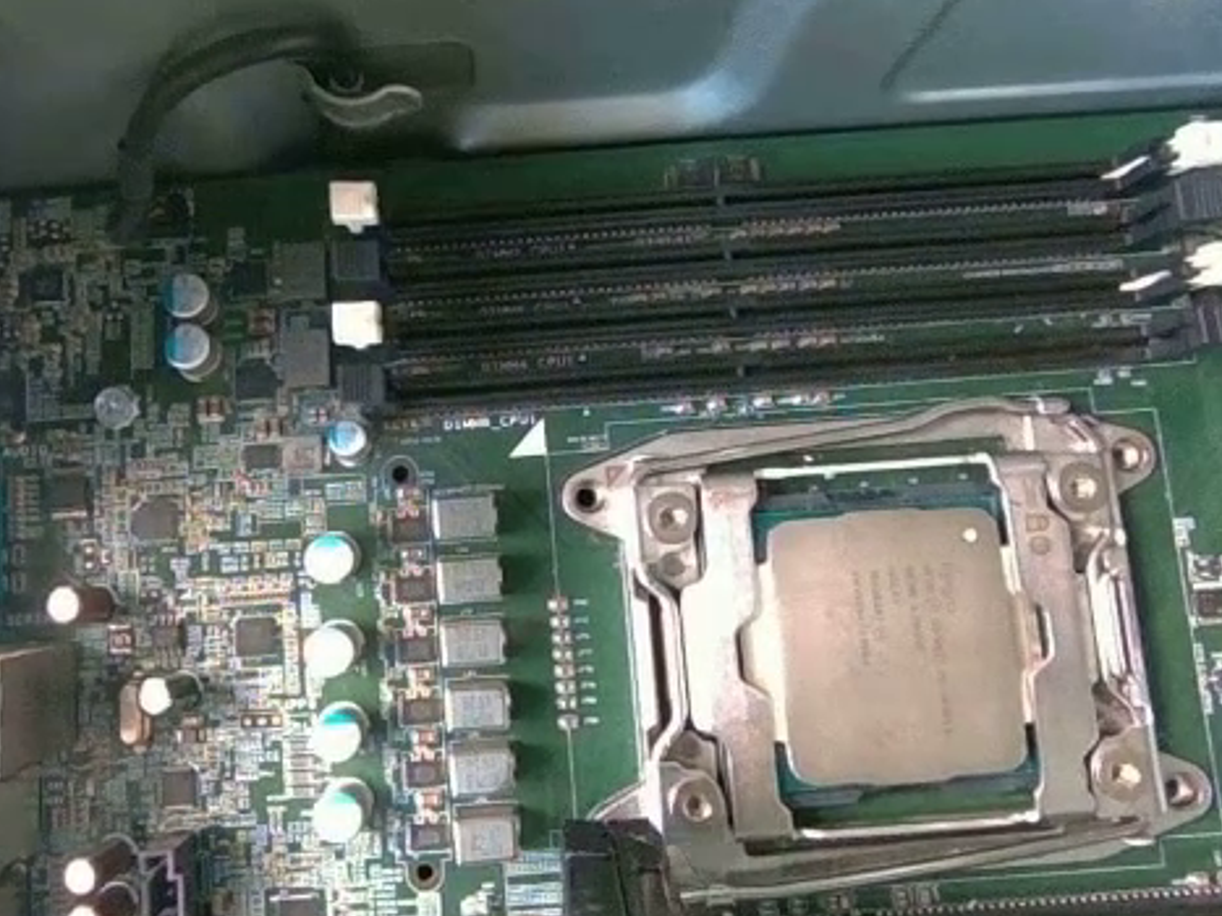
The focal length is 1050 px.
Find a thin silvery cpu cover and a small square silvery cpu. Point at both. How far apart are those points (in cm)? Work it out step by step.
Thin silvery cpu cover: pixel (705, 663), depth ≈ 17.0 cm
Small square silvery cpu: pixel (885, 639), depth ≈ 16.8 cm
Offset in the image plane ≈ 2.9 cm
Depth offset = 17.0 - 16.8 = 0.2 cm
Distance = √(offset in the image plane² + depth offset²) = √(2.9² + 0.2²) = 2.9 cm
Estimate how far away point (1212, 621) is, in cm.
17.5
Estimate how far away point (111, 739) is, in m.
0.175
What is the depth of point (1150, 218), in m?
0.176
